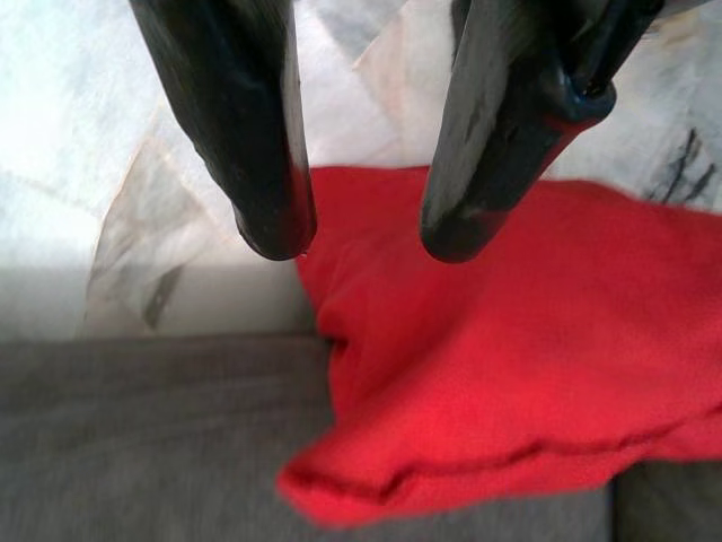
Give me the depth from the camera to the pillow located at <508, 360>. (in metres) 0.183
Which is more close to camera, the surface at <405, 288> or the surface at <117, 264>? surface at <405, 288>
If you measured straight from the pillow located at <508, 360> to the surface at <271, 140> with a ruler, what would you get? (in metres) 0.151
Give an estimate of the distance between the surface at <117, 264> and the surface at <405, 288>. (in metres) 0.550
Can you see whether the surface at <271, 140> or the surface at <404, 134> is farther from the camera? surface at <404, 134>
